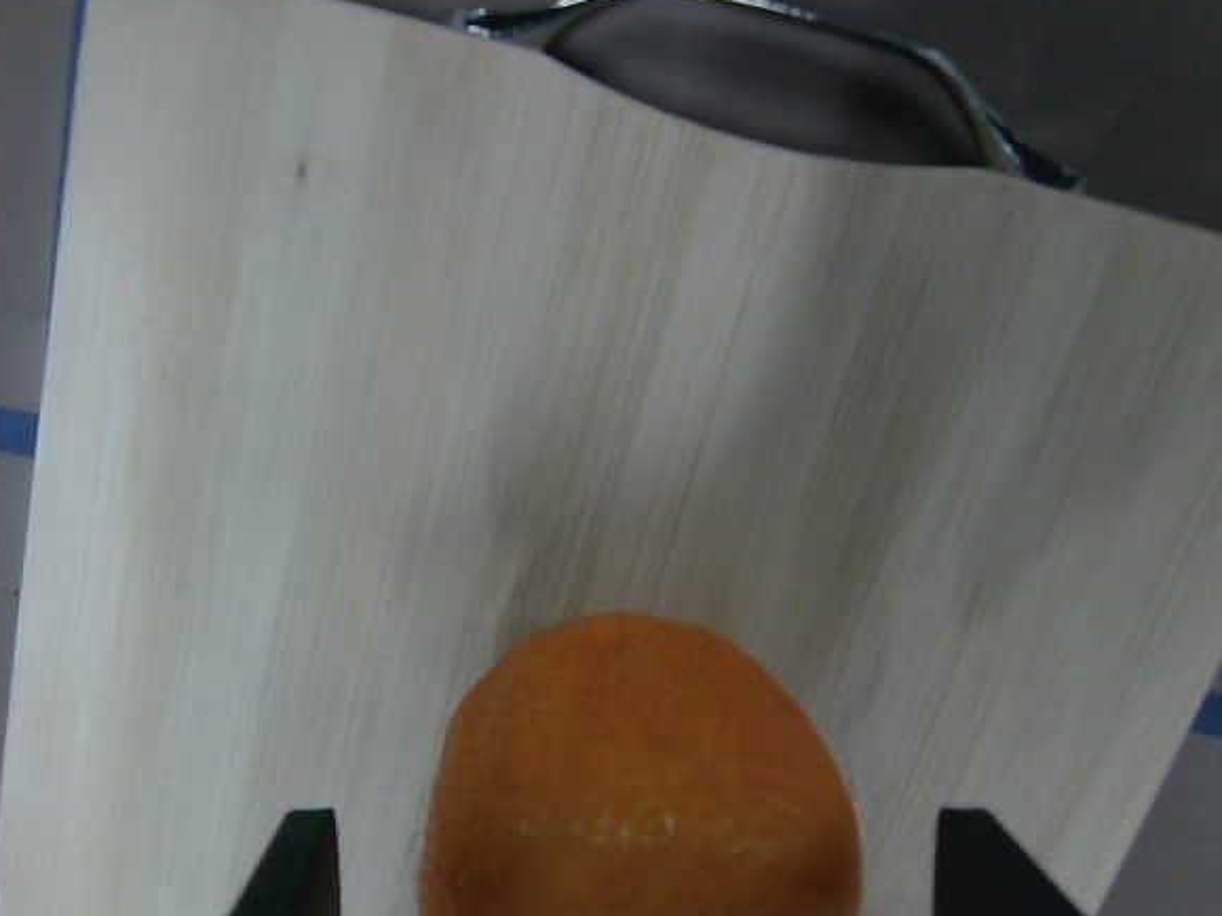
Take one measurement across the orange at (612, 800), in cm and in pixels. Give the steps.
Real size ≈ 6.4 cm
Endpoints: (431, 800), (849, 800)
Size in pixels = 849 - 431 = 418 px
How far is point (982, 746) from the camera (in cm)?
18.5
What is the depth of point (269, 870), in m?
0.127
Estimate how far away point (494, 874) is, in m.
0.137
